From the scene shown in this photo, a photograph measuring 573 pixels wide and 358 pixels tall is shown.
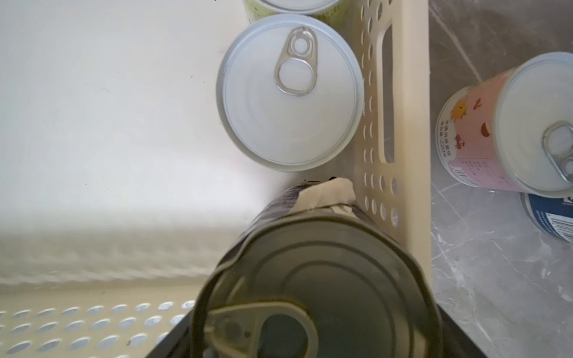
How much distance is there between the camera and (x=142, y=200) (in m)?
0.20

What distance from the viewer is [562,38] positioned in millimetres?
185

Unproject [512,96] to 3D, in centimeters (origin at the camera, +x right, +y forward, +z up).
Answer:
(12.5, 13.2, 4.2)

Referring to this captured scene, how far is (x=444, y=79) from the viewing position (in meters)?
0.19

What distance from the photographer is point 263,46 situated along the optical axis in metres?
0.14

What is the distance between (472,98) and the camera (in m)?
0.16

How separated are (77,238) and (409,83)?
0.24 metres

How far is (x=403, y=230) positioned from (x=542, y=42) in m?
0.20

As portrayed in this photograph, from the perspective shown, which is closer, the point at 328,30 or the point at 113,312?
the point at 328,30

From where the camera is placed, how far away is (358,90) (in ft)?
0.44

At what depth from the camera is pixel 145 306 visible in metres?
0.20

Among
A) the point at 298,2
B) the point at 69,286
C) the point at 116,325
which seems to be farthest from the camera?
the point at 69,286

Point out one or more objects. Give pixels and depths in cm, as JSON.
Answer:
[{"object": "white perforated basket", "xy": [396, 54], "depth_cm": 12.7}, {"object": "pink can", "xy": [290, 91], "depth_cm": 13.6}]

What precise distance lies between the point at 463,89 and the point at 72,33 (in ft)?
0.93

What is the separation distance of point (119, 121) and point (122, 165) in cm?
3.0

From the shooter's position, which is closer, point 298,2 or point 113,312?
point 298,2

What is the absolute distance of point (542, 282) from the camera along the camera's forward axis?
7.78 inches

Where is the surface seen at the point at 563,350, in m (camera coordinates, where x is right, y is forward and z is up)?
(0.229, 0.201, -0.132)
